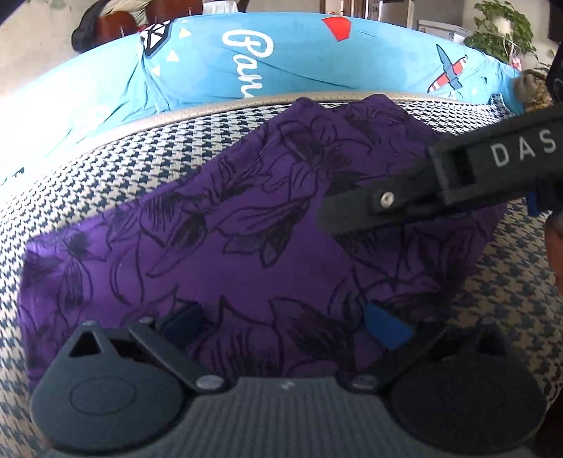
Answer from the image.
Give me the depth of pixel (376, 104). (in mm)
~280 mm

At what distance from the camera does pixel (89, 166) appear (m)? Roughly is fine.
~0.29 m

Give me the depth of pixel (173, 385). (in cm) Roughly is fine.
~5 cm

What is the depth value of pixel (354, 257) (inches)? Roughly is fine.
~7 in

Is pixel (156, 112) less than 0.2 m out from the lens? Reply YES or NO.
NO

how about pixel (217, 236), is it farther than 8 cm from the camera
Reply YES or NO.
YES

